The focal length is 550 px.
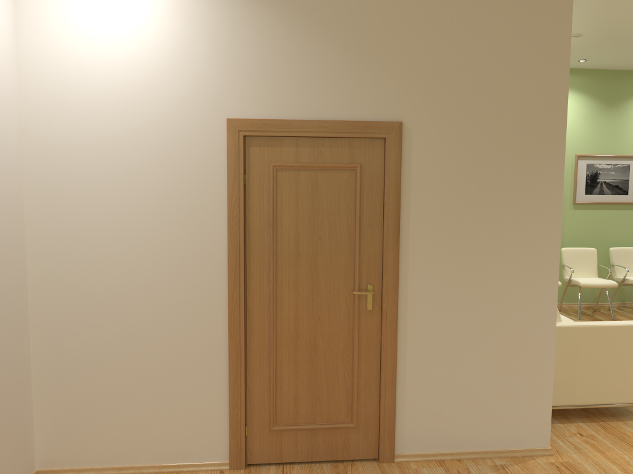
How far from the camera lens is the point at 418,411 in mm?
3455

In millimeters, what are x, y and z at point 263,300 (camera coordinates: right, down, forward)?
(-317, 381, 3293)

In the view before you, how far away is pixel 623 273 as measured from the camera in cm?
766

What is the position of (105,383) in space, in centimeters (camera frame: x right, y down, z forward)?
(-125, 87, 324)

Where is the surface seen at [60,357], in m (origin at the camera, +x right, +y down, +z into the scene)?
(-1.49, 0.70, 3.20)

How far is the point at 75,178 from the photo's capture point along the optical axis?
10.2 feet

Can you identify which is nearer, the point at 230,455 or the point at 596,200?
the point at 230,455

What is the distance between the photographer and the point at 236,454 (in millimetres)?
3342

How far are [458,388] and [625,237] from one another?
18.8ft

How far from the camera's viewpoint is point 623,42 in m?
6.14

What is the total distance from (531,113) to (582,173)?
16.4 ft

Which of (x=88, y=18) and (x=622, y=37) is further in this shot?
(x=622, y=37)

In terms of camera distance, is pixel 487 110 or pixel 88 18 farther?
pixel 487 110

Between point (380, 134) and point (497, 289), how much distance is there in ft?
3.98

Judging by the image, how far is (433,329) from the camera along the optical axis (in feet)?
11.2

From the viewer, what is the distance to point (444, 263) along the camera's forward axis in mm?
3375

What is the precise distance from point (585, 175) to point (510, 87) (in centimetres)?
513

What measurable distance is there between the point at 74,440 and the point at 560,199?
3290mm

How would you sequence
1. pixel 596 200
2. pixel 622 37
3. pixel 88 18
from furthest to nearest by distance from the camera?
pixel 596 200 > pixel 622 37 > pixel 88 18

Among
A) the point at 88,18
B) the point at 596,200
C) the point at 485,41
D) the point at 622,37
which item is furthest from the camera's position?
the point at 596,200

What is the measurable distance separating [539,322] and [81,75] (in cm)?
311

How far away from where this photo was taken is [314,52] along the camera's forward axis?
3.17m

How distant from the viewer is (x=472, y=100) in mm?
3293
